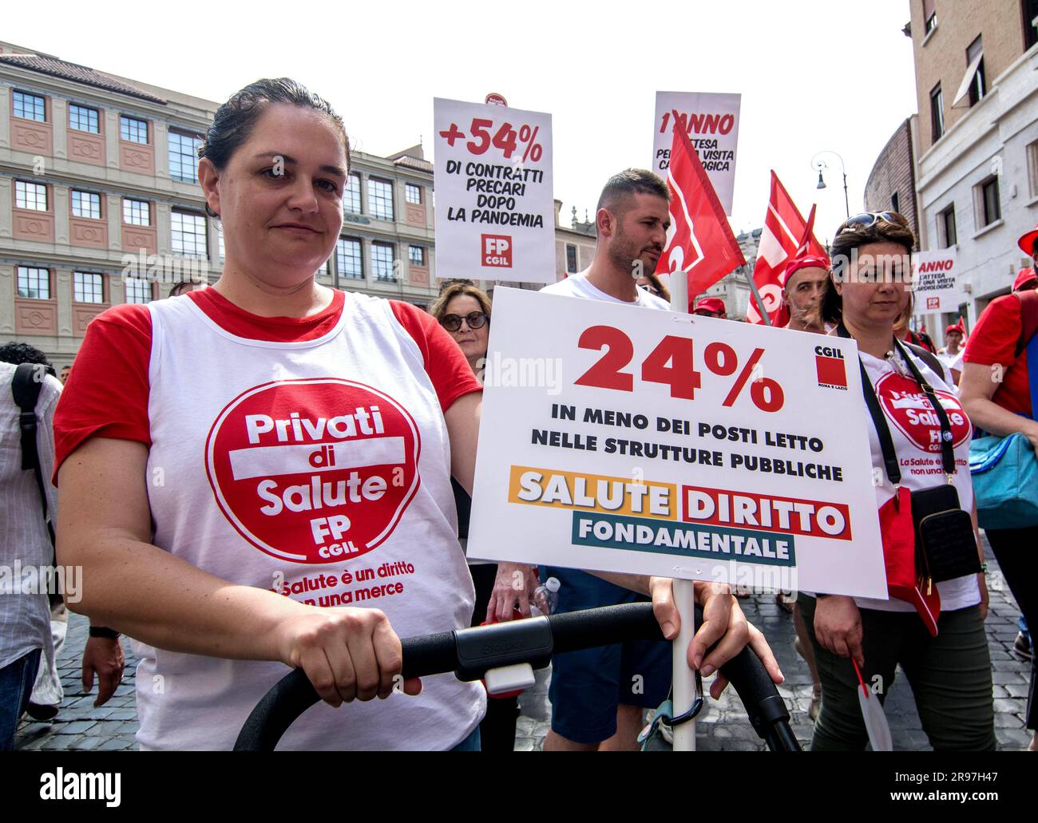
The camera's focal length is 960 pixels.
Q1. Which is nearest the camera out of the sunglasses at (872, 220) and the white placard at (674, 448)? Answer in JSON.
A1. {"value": "white placard"}

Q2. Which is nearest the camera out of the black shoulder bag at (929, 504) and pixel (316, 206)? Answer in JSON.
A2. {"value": "pixel (316, 206)"}

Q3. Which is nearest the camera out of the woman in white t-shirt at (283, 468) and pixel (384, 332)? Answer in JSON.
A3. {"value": "woman in white t-shirt at (283, 468)"}

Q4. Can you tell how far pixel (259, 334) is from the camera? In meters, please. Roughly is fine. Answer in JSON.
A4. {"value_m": 1.3}

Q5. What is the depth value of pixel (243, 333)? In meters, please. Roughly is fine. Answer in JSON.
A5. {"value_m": 1.3}

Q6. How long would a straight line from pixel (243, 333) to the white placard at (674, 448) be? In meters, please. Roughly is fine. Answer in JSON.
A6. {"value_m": 0.6}

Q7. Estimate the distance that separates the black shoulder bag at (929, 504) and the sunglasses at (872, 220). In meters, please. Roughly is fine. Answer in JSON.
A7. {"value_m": 0.7}

